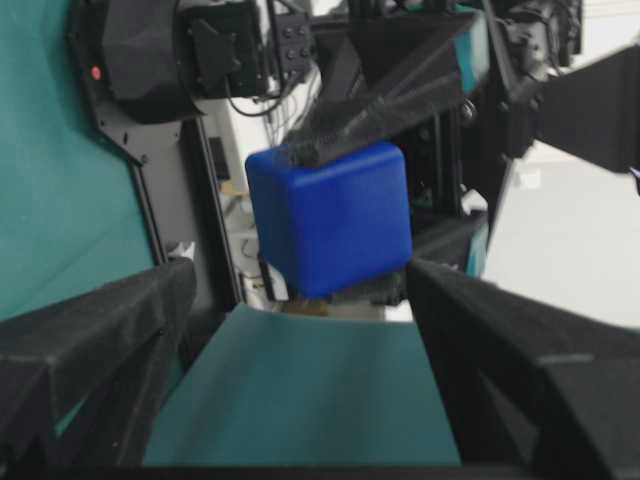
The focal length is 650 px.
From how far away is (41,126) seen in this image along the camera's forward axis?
534 millimetres

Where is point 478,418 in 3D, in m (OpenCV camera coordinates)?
(0.030, 0.031, 0.120)

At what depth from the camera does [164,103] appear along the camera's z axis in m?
0.604

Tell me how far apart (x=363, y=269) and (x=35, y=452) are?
13.6 cm

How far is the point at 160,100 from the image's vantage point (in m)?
0.602

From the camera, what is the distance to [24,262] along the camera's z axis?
0.518 metres

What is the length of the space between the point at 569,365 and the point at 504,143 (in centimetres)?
20.3

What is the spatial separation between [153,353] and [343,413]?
0.582m

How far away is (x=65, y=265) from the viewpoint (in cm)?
56.5

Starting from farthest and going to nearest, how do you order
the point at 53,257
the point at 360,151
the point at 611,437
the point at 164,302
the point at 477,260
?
the point at 53,257 → the point at 477,260 → the point at 360,151 → the point at 164,302 → the point at 611,437

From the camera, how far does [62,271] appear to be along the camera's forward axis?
1.841ft

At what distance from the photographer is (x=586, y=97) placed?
277mm

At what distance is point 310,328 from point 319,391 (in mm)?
124

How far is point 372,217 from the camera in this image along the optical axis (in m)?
0.203

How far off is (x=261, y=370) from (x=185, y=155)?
0.267 metres

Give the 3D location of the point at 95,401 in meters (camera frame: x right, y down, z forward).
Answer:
(-0.042, 0.029, 0.124)

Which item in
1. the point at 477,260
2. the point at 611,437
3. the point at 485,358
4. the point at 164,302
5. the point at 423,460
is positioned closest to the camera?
the point at 611,437

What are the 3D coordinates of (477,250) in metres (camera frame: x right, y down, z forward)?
(0.066, 0.001, 0.266)

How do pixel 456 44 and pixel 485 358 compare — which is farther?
pixel 456 44

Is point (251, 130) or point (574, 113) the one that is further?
point (251, 130)

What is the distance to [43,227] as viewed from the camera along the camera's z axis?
0.538m

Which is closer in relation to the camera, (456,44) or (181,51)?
(456,44)

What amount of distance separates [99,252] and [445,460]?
383mm
